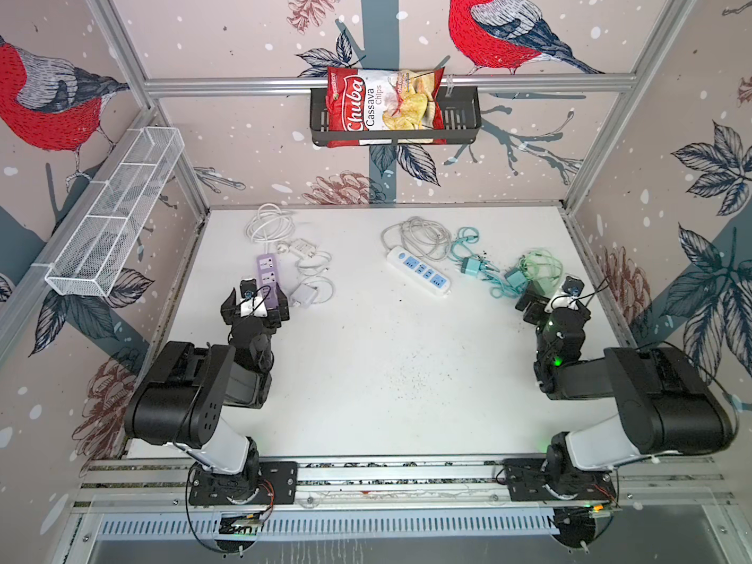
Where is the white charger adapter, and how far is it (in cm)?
(303, 245), 111.1 cm
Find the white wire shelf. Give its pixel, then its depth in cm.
(93, 257), 72.1 cm
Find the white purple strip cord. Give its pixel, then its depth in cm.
(274, 225), 119.1 cm
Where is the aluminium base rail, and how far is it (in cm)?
(122, 502), 73.6 cm
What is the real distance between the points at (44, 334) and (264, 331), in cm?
37.7
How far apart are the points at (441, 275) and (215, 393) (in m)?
0.689
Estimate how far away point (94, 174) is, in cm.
80.1
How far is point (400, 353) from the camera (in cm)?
92.0
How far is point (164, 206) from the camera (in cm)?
109.3
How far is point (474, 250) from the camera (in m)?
1.133
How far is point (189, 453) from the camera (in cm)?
51.6
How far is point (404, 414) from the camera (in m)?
0.836
